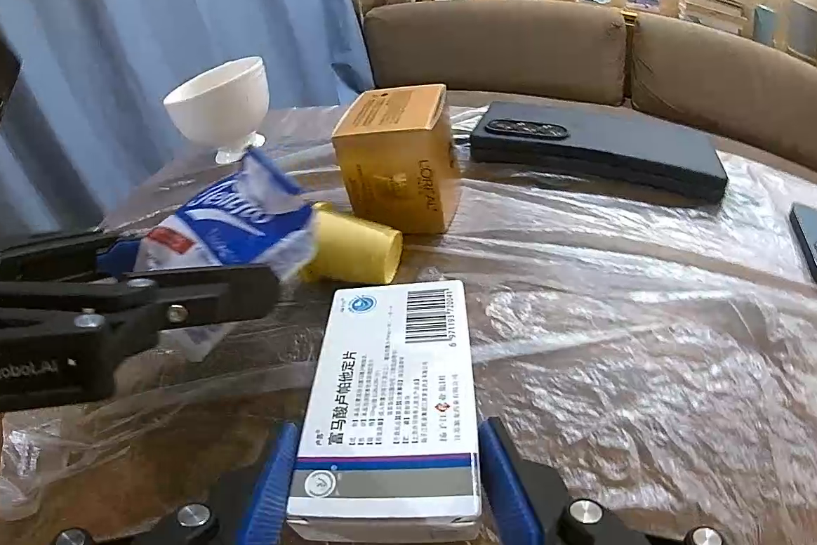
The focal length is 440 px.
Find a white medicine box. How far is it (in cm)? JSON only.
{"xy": [394, 411], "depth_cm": 12.0}
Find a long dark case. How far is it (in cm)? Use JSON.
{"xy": [601, 151], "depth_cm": 20.9}
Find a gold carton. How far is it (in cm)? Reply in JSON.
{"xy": [401, 168], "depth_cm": 18.7}
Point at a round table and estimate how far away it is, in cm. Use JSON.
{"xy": [727, 418], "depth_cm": 12.1}
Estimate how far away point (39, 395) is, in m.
0.075
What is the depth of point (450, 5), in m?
1.184
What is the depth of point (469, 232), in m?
0.208
